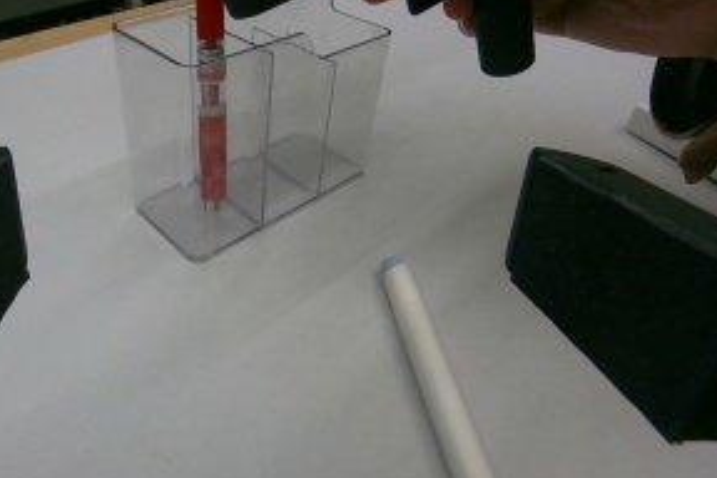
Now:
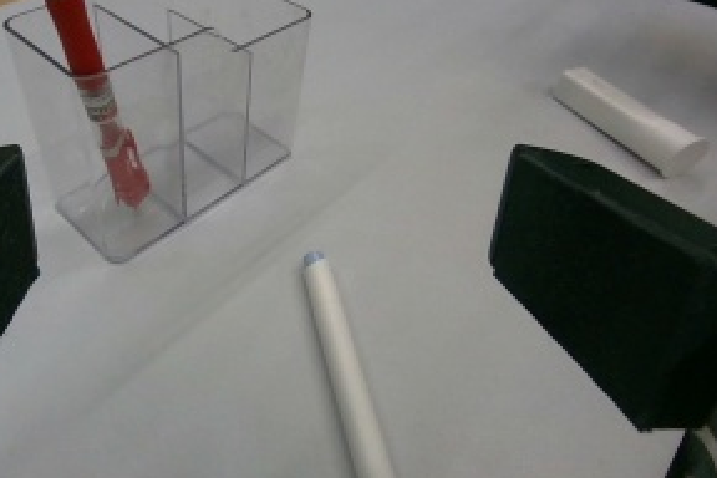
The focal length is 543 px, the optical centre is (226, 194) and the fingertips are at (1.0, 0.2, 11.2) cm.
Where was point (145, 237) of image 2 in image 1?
[224, 239]
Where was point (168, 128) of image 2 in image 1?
[251, 139]
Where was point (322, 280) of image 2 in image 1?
[402, 283]
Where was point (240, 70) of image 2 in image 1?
[323, 81]
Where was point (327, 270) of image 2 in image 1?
[407, 274]
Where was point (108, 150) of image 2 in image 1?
[207, 143]
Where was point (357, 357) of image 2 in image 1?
[443, 355]
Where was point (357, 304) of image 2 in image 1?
[438, 310]
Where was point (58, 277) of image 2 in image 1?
[137, 273]
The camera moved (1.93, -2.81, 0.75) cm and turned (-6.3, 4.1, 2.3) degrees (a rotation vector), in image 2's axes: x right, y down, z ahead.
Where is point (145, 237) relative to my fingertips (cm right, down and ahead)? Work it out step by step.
Match in image 1: (224, 239)
Lens distortion: small
Without the rotation = (224, 239) rotated by (6.3, -4.1, -2.3) degrees = (186, 180)
Disparity in y = 180 − 237 = -57 px
Pixels from centre = 180 − 194 = -14 px
Depth = (focal length × move down − pixels from centre × move ahead) / disparity = (543 × (-2.81) − (-14) × 0.75) / (-57) = (-1525.83 − (-10.5)) / (-57) = -1515.33 / (-57) = 26.6 cm
Right of the camera = (x − centre x) × depth / focal length = (145 − 226) × 26.6 / 543 = -4.0 cm
Down from the camera = (y − centre y) × depth / focal length = (237 − 194) × 26.6 / 543 = 2.1 cm
From the fingertips = (right, down, depth) − fingertips = (-4.0, 2.1, 26.6) − (1.0, 0.2, 11.2) = (-5.0, 1.9, 15.4) cm
Between the fingers? no
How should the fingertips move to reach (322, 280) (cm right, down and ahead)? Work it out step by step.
Match in image 1: (402, 283)
Lens distortion: small
Without the rotation = (402, 283) rotated by (6.3, -4.1, -2.3) degrees = (360, 215)
Disparity in y = 215 − 280 = -65 px
Pixels from centre = 215 − 194 = 21 px
Depth = (focal length × move down − pixels from centre × move ahead) / disparity = (543 × (-2.81) − 21 × 0.75) / (-65) = (-1525.83 − 15.75) / (-65) = -1541.58 / (-65) = 23.7 cm
Right of the camera = (x − centre x) × depth / focal length = (322 − 226) × 23.7 / 543 = 4.2 cm
Down from the camera = (y − centre y) × depth / focal length = (280 − 194) × 23.7 / 543 = 3.8 cm
From the fingertips = (right, down, depth) − fingertips = (4.2, 3.8, 23.7) − (1.0, 0.2, 11.2) = (3.2, 3.6, 12.5) cm
Between the fingers? no
